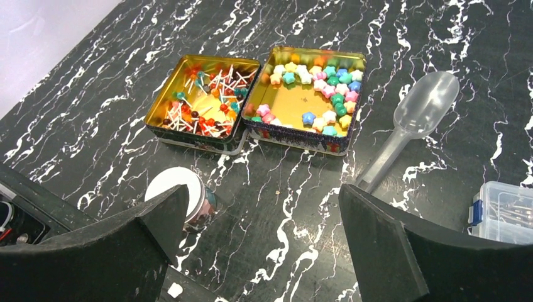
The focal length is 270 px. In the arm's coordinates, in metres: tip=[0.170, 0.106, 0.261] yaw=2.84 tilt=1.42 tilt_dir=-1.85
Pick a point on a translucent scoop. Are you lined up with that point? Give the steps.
Translucent scoop: at (424, 105)
Spot straight below the gripper: (301, 263)
Error right in the picture ~ 0.198 m
Error up in the picture ~ 0.197 m
Picture right, in the arm's axes = (cos(yaw), sin(yaw)) = (cos(2.84), sin(2.84)) = (-0.955, 0.297)
Picture up, in the arm's axes = (-sin(yaw), cos(yaw)) = (-0.297, -0.955)
Move = error right * picture right + error up * picture up = 0.198 * (-0.955, 0.297) + 0.197 * (-0.297, -0.955) = (-0.248, -0.129) m
New position = tip + move = (0.170, 0.106) + (-0.248, -0.129) = (-0.078, -0.023) m
Distance to move = sqrt((-0.248)**2 + (-0.129)**2) = 0.280 m
Lined up (within 0.02 m)? 0.280 >= 0.02, so no
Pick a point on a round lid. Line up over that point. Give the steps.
Round lid: at (178, 175)
Spot straight below the gripper: (301, 263)
Error right in the picture ~ -0.159 m
Error up in the picture ~ 0.114 m
Picture right, in the arm's axes = (cos(yaw), sin(yaw)) = (cos(2.84), sin(2.84)) = (-0.955, 0.297)
Picture up, in the arm's axes = (-sin(yaw), cos(yaw)) = (-0.297, -0.955)
Move = error right * picture right + error up * picture up = -0.159 * (-0.955, 0.297) + 0.114 * (-0.297, -0.955) = (0.118, -0.156) m
New position = tip + move = (0.170, 0.106) + (0.118, -0.156) = (0.288, -0.050) m
Distance to move = sqrt(0.118**2 + (-0.156)**2) = 0.196 m
Already lined up (within 0.02 m)? 0.196 >= 0.02, so no
